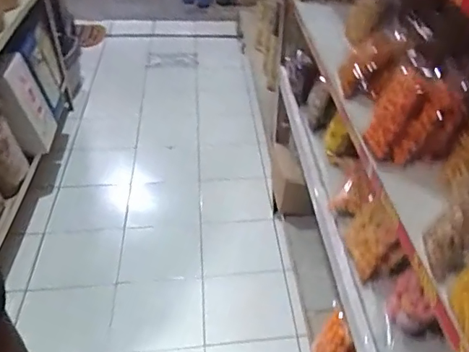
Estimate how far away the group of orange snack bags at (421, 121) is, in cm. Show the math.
Edges: (413, 68), (376, 159)
Actual span ≈ 15.8 cm
Span in the image = sqrt((413 - 376)^2 + (159 - 68)^2) = 98 px
Focal length ≈ 490 px
Depth = focal length * actual span / span in the image = 490 * 15.8 / 98 = 79.0 cm
